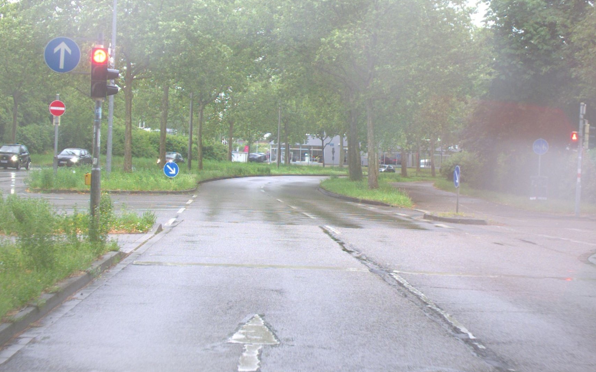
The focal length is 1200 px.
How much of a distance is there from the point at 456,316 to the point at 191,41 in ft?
137

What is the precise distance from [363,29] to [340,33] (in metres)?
1.01

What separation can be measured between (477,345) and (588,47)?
47332 mm

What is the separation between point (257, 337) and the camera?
1013 centimetres

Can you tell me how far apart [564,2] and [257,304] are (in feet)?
158

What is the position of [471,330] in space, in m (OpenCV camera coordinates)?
(1.61, 1.33, 11.14)

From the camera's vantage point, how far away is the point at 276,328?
1081 centimetres

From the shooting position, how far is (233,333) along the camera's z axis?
34.0 feet

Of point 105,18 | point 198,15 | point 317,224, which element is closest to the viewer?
point 317,224

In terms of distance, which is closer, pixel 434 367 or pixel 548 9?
pixel 434 367

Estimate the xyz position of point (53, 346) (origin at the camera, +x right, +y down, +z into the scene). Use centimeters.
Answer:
(-182, 119, 897)

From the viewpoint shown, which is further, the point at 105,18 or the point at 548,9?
the point at 548,9

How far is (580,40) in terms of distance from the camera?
179ft

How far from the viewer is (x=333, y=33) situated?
53253 mm

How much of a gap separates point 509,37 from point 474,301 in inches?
1753

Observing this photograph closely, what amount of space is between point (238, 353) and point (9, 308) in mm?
1883

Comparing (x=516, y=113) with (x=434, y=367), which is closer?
(x=434, y=367)

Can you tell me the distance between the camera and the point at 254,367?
8.71 meters

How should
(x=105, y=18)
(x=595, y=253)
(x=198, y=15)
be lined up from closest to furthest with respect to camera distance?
(x=595, y=253) < (x=105, y=18) < (x=198, y=15)

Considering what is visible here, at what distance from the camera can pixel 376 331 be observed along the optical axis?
35.4ft

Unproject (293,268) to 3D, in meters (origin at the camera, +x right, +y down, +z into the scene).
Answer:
(-0.06, 1.12, 16.35)

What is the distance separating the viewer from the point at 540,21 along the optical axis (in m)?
54.7

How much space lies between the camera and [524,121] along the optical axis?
185 ft
